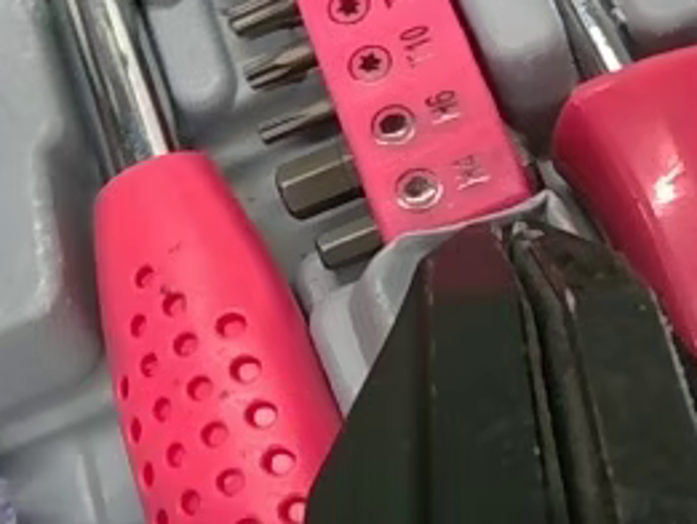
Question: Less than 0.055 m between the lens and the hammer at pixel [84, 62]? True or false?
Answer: false

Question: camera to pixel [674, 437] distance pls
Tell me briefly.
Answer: Roughly 0.065 m from the viewpoint.

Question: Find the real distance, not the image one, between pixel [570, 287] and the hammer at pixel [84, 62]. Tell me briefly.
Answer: Estimated: 0.063 m.

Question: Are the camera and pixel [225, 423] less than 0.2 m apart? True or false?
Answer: true

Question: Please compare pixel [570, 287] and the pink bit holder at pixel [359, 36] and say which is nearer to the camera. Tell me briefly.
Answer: Going with pixel [570, 287].

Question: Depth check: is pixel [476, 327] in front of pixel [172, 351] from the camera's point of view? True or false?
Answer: true

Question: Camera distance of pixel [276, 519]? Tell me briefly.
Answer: Around 0.095 m.

